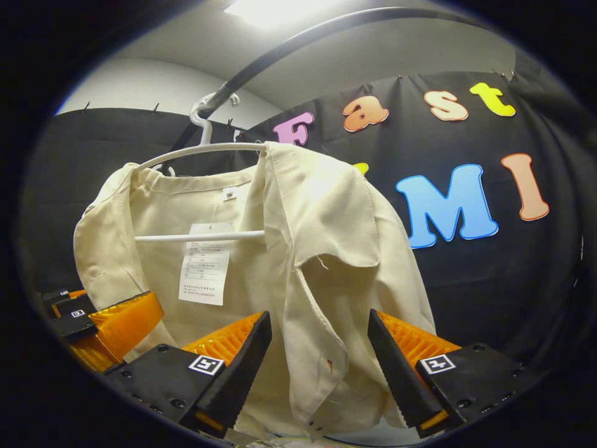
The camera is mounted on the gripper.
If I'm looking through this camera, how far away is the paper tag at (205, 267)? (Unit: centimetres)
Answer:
roughly 17.7 cm
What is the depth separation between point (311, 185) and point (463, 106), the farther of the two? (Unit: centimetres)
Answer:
roughly 33.4 cm
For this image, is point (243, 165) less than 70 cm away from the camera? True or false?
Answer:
false
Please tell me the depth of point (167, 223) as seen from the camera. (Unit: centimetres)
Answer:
roughly 19.1 cm
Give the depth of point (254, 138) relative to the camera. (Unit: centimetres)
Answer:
roughly 117.1 cm
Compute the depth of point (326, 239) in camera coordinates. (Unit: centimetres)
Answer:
roughly 12.7 cm
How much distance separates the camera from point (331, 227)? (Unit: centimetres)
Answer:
roughly 13.4 cm
